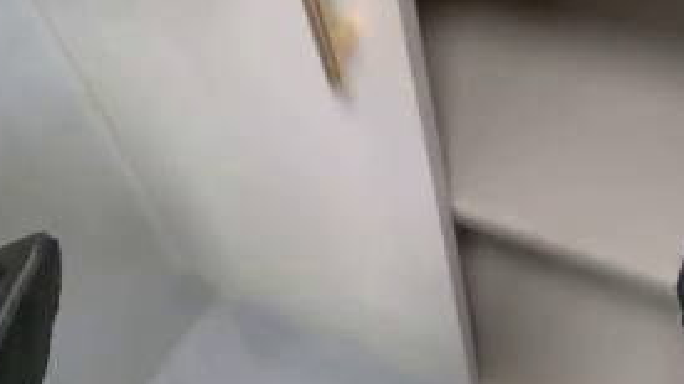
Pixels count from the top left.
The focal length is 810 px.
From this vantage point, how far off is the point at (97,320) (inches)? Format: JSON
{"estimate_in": 38.0}
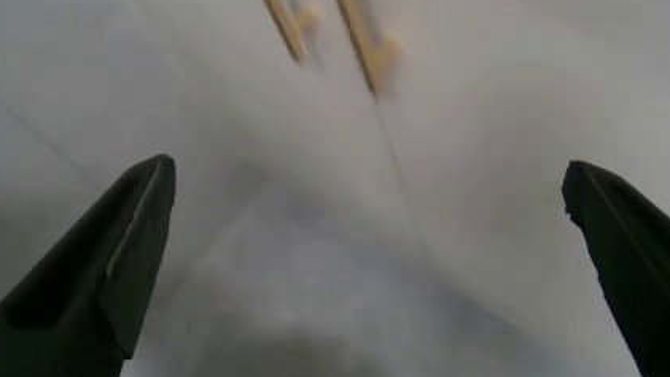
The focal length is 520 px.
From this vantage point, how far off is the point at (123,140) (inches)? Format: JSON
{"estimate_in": 31.8}
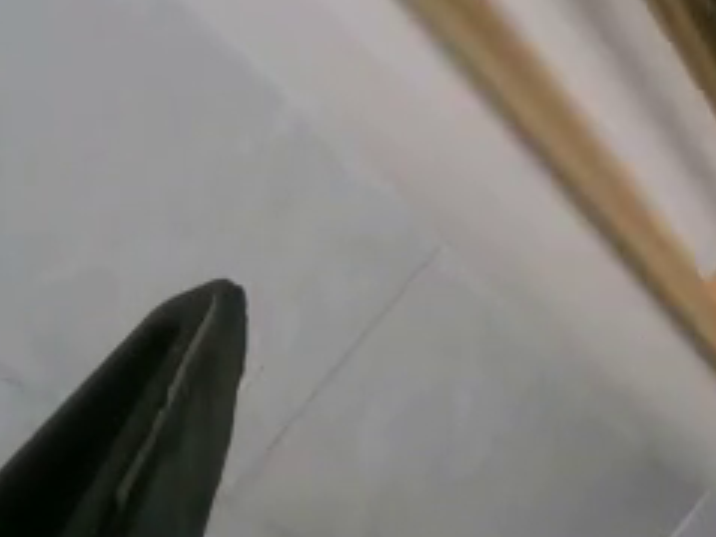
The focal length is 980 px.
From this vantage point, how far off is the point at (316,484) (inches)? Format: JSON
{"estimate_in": 25.3}
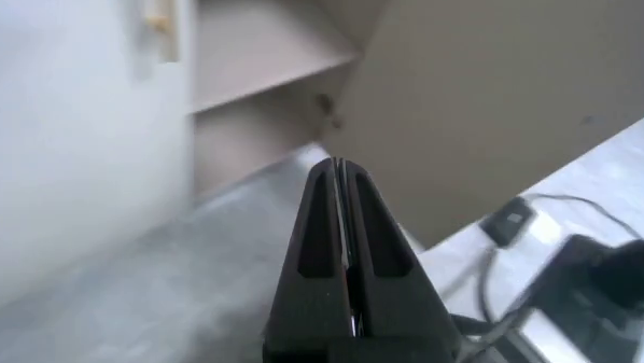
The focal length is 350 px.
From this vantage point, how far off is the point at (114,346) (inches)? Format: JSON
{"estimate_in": 26.2}
